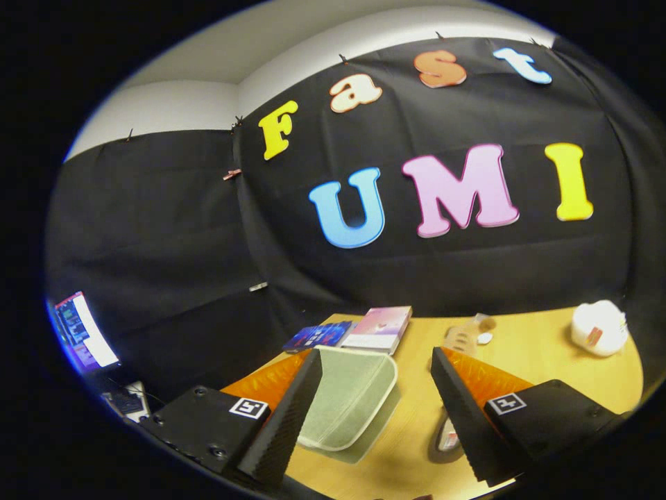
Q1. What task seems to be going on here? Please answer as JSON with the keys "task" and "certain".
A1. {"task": "a gripper is open above a table of objects, possibly about to pick something up", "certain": false}

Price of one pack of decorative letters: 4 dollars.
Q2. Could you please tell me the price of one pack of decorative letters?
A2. One pack of decorative letters costs 4 dollars.

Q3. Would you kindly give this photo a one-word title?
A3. Gripper

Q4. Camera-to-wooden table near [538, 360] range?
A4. I'd estimate 0.314 meters.

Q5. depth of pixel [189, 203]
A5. Approximately 1.040 meters.

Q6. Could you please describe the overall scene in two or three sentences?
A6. A wide, fisheye view shows a two-fingered gripper reaching over a light wooden table that holds a pale green, rounded rectangular item, some flat boxes or books, and a few other small objects. Behind the table hangs a dark cloth backdrop decorated with large colourful letters reading "Fast UMI". Part of a lit screen is visible at the left edge.

